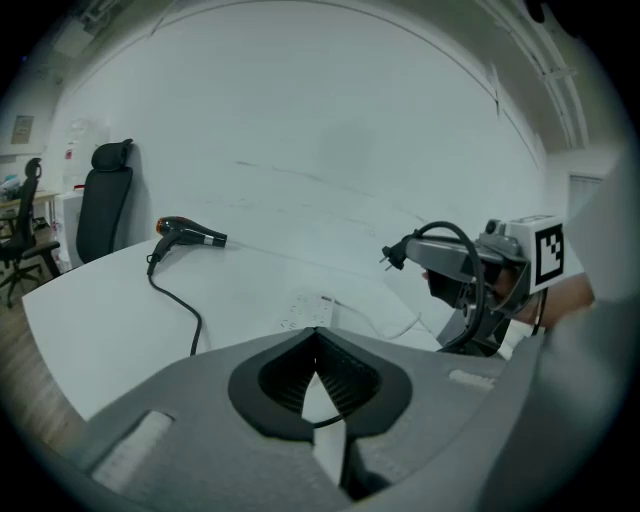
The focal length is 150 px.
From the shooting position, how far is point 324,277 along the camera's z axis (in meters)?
0.50

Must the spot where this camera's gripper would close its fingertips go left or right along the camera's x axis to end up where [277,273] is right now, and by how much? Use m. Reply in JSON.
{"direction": "left", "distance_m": 0.128}

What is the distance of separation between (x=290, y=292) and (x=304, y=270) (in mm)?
148

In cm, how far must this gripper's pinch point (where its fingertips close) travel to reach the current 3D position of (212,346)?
18.9

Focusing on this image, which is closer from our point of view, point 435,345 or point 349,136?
point 435,345

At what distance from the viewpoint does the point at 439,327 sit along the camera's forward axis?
2.601ft

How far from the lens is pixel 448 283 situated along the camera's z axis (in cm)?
16.1

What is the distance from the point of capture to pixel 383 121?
438mm

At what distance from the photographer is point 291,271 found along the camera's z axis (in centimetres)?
48.0

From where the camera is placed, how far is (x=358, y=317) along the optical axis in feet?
1.13

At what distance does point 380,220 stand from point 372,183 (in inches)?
5.69

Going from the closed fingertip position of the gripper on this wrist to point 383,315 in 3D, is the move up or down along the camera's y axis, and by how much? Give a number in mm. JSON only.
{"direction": "down", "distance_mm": 116}

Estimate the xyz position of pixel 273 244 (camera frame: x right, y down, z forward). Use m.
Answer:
(-0.170, -0.036, 0.565)

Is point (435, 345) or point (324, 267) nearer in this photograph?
point (435, 345)

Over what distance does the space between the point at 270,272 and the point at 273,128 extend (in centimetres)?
50.3

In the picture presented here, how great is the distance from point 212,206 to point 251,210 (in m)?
0.17

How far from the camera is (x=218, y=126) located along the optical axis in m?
0.41

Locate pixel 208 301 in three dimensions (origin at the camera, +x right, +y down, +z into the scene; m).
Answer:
(-0.211, 0.092, 0.248)

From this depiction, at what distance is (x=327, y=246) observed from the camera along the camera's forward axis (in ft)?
1.90

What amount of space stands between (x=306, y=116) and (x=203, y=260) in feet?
1.92

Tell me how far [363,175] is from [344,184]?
8.0cm

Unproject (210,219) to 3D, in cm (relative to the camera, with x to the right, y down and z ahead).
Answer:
(-42.9, -13.8, 52.3)

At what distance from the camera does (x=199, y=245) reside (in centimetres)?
43.9

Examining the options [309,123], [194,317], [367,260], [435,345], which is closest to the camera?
[194,317]

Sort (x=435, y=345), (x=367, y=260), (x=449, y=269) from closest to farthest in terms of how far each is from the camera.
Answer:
(x=449, y=269), (x=435, y=345), (x=367, y=260)

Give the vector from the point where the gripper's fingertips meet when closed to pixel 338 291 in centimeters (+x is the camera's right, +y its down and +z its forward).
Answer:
(5.3, 5.9, 33.0)

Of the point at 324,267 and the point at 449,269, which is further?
the point at 324,267
